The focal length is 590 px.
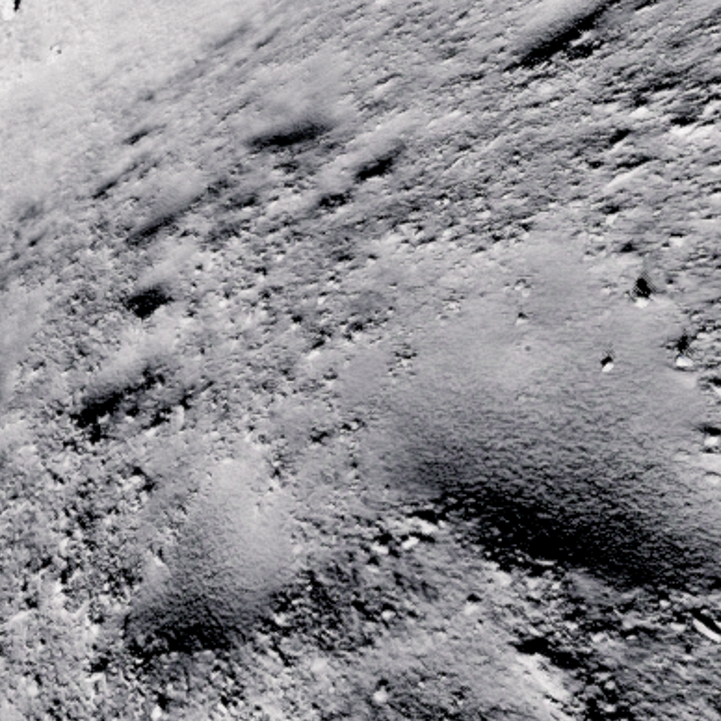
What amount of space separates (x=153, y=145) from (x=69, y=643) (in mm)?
5964

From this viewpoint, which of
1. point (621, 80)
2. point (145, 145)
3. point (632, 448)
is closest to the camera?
point (632, 448)

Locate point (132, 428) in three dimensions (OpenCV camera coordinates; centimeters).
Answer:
(-159, 46, 405)

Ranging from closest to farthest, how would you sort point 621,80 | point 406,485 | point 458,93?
point 406,485, point 621,80, point 458,93

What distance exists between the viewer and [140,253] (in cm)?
561

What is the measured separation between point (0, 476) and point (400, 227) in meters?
3.81

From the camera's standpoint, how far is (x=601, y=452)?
2217 millimetres

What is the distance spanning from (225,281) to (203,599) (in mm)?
2368

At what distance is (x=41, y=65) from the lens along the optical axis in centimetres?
1210

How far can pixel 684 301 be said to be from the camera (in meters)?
2.36

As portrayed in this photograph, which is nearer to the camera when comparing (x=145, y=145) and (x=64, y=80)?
(x=145, y=145)

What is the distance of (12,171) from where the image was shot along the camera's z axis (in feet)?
32.7

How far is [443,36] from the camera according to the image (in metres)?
4.65

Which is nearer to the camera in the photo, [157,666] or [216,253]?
[157,666]

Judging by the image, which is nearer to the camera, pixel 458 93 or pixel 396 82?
pixel 458 93

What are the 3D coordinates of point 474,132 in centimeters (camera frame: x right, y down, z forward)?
(71, -146, 376)

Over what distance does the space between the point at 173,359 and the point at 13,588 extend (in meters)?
1.78

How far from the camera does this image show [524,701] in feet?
6.38

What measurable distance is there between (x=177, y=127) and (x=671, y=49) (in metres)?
5.72

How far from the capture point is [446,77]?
4.29 metres

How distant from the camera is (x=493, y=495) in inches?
92.2

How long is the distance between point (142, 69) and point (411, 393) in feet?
29.7

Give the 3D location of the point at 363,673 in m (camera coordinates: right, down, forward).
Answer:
(-0.01, 1.10, 2.26)
